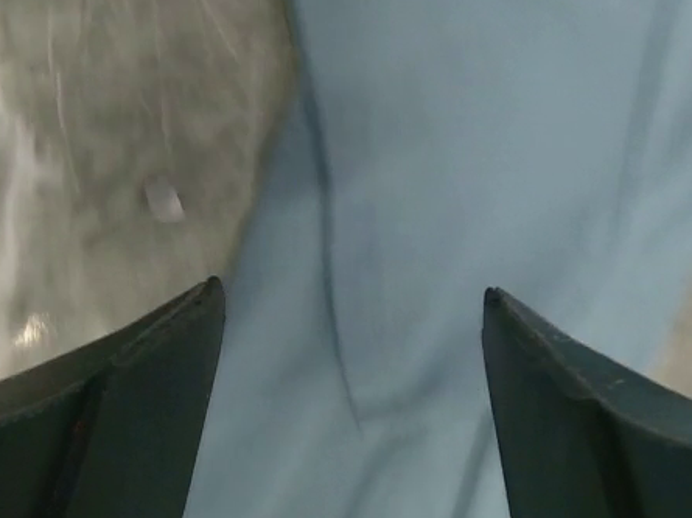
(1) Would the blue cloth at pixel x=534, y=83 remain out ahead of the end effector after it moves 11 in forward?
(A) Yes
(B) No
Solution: (B) No
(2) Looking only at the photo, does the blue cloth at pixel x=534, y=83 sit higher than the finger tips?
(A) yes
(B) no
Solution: (A) yes
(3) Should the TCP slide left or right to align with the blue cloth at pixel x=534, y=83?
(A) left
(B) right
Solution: (B) right
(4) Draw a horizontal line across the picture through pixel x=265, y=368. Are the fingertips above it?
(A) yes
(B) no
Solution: (A) yes
